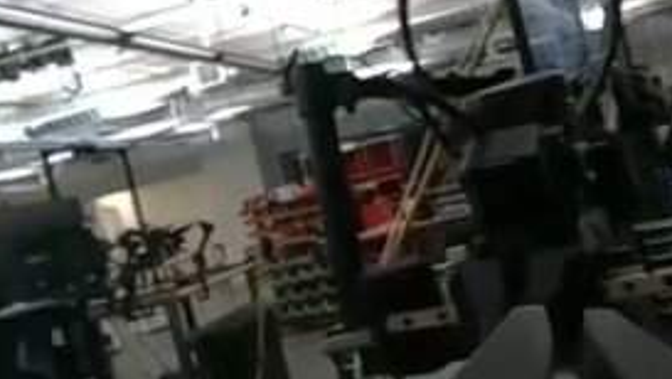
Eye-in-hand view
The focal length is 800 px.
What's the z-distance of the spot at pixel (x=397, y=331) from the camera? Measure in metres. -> ~0.429 metres
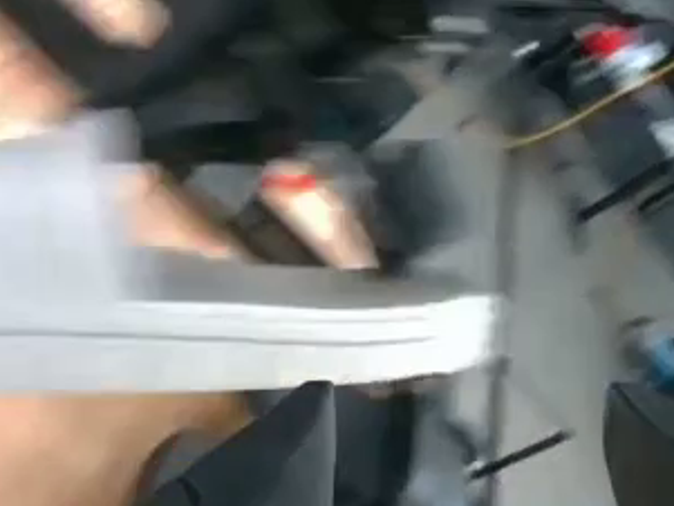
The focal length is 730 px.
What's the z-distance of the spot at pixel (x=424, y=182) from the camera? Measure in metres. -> ~0.251 metres
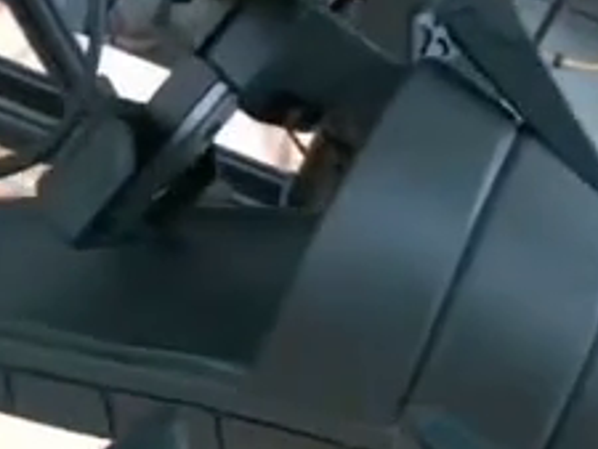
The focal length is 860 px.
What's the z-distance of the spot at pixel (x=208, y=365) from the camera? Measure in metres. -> ~0.175 metres
